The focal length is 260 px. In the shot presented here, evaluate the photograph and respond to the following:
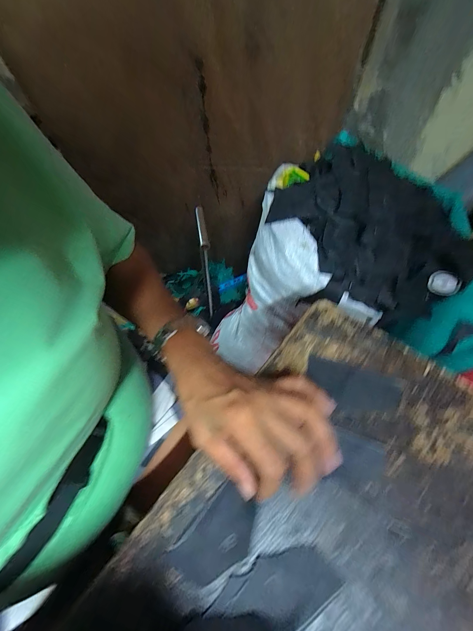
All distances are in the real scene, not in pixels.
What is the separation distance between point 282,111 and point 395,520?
83.3 centimetres

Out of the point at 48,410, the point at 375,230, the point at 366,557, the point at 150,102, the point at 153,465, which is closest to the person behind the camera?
the point at 48,410

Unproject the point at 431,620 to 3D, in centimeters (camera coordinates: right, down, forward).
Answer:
(13.8, 21.5, 18.6)

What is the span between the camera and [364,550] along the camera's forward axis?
20.4 centimetres

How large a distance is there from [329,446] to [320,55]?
26.91 inches

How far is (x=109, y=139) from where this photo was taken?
74.5cm

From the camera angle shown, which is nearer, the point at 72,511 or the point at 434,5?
the point at 72,511

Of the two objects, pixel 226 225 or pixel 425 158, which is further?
pixel 226 225

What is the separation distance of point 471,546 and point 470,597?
1.22 inches

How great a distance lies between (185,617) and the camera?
0.617ft

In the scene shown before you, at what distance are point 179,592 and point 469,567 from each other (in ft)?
0.71

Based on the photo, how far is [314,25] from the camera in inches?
18.47

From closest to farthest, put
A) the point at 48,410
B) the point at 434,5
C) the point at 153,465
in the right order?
the point at 48,410
the point at 153,465
the point at 434,5

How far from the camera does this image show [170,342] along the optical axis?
25.0 centimetres

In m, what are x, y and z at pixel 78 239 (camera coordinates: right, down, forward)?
(-0.109, -0.052, 0.183)

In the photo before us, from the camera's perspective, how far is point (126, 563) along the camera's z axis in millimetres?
205

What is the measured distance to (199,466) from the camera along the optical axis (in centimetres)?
23.3

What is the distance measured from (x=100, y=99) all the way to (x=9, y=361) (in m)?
0.80

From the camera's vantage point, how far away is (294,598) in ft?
0.63

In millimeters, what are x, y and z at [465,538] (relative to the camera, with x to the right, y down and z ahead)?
(177, 172, 203)

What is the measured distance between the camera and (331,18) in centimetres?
44.6

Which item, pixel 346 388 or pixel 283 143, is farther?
pixel 283 143

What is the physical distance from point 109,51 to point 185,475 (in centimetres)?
81.2
